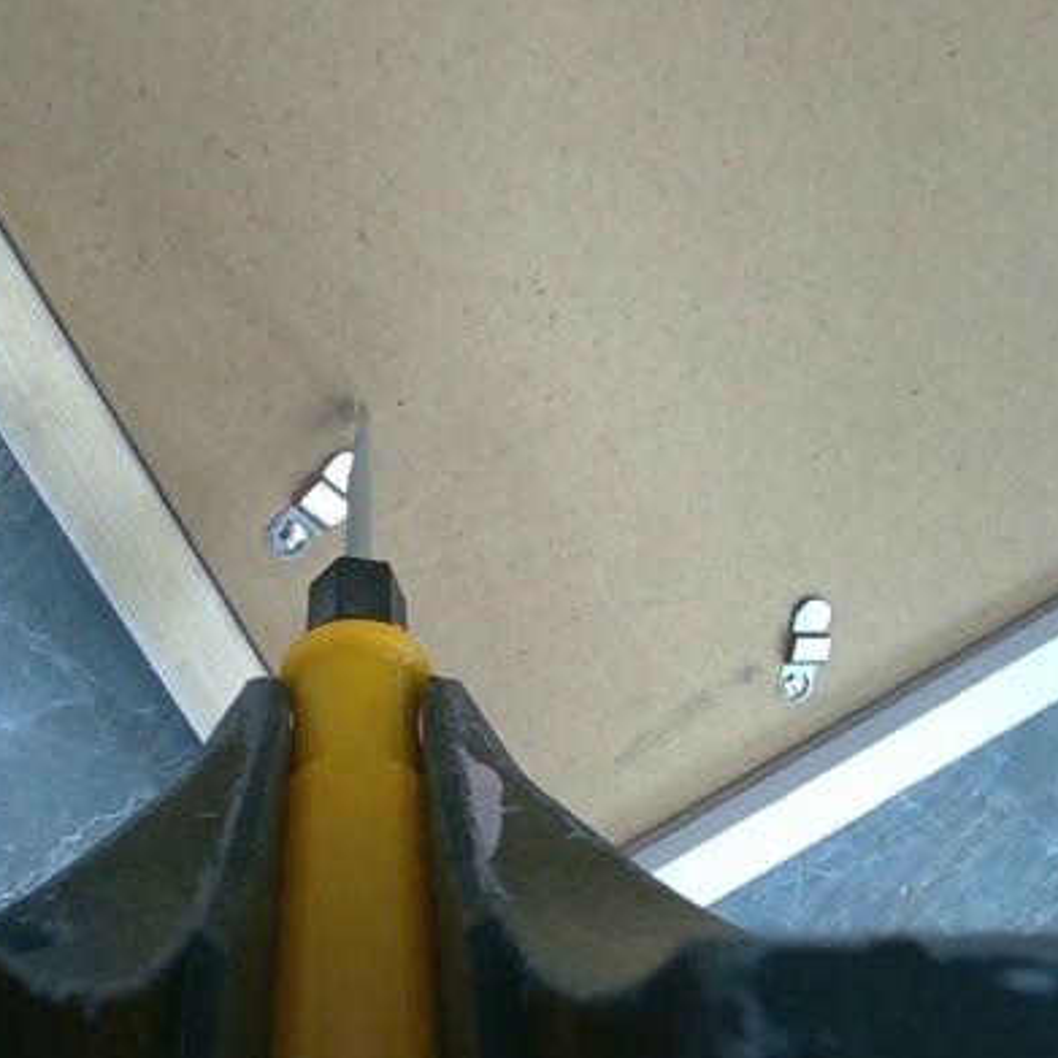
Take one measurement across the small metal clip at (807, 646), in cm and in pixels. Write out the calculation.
Real span ≈ 2.2 cm
Edges: (797, 701), (816, 600)
Apparent span = √((816 − 797)² + (701 − 600)²) = 103 px
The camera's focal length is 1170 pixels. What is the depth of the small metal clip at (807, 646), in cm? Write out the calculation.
Distance = focal length × real span / apparent span = 1170 × 2.2 / 103 = 25.0 cm
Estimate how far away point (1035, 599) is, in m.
0.247
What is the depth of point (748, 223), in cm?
20.6
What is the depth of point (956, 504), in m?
0.234
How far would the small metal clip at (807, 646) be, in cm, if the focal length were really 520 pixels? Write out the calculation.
Distance = focal length × real span / apparent span = 520 × 2.2 / 103 = 11.1 cm
